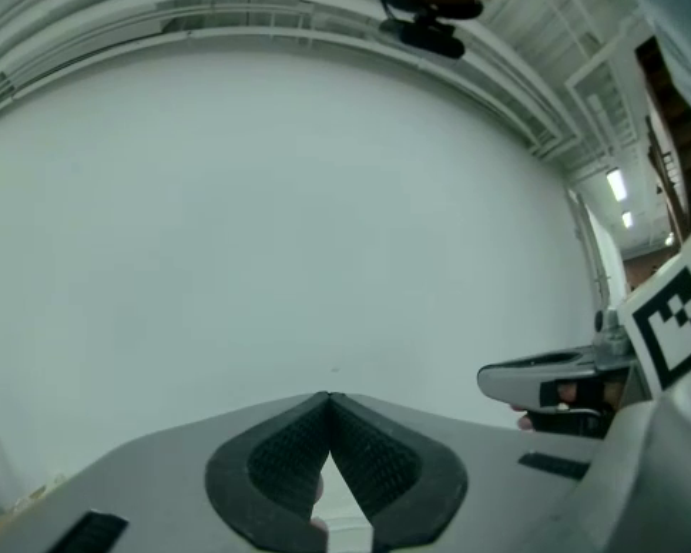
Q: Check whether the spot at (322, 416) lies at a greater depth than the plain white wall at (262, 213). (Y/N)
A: N.
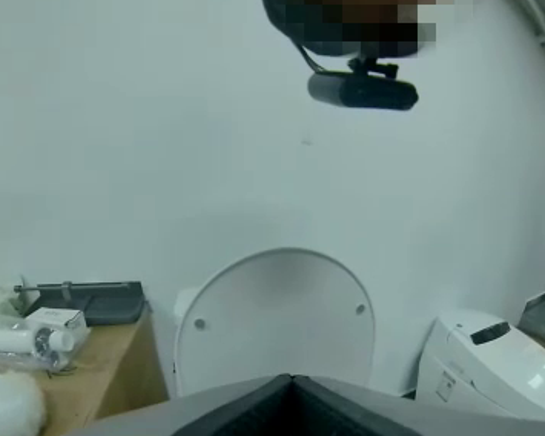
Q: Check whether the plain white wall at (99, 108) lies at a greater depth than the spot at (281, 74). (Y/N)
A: N.
